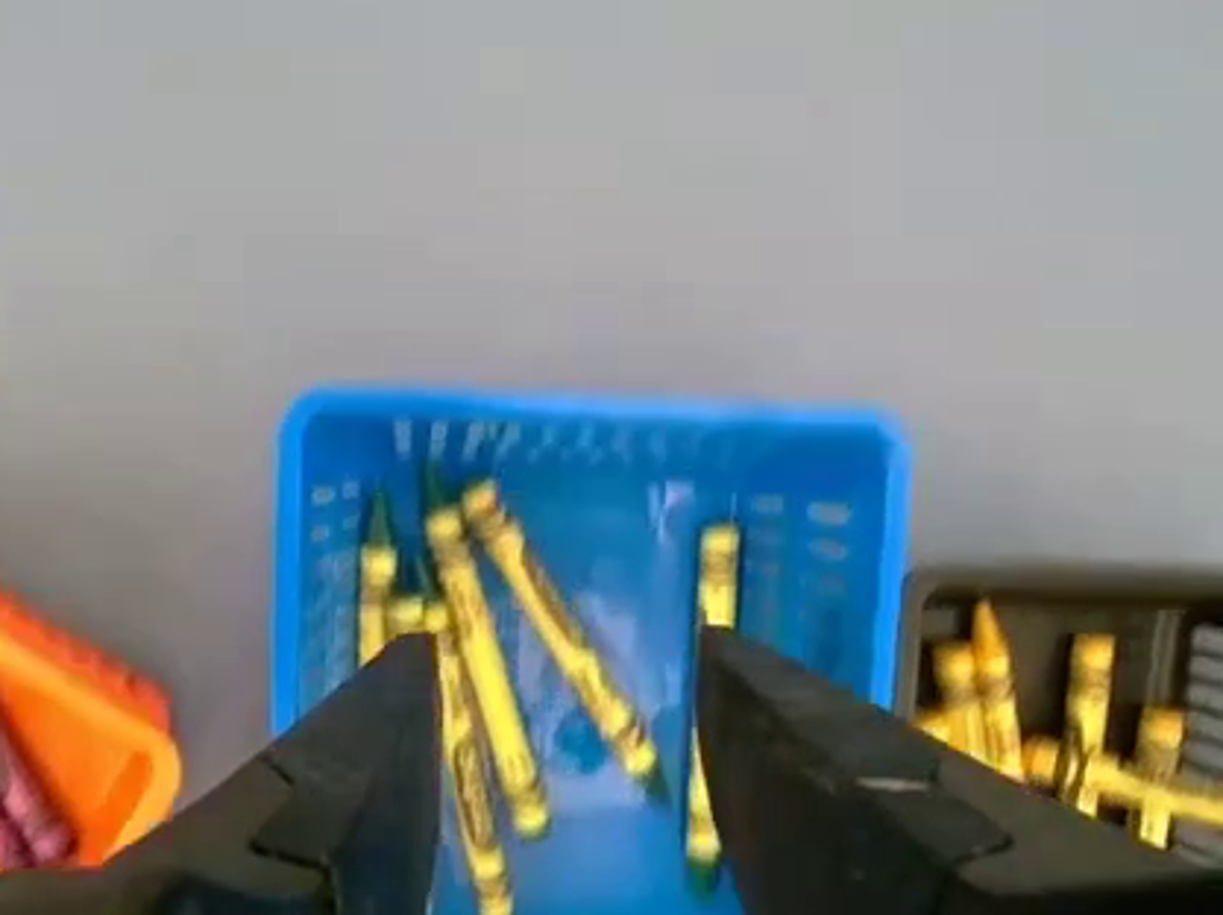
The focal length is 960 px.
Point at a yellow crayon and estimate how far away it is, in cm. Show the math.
Location: (605, 705)
Opposite edges: (472, 489), (651, 779)
Size in the image = sqrt((651 - 472)**2 + (779 - 489)**2) = 341 px
Real size ~ 8.1 cm
Distance = focal length * real size / size in the image = 960 * 8.1 / 341 = 22.8 cm
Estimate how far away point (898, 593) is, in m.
0.17
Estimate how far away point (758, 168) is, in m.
0.22
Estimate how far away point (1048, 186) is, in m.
0.23
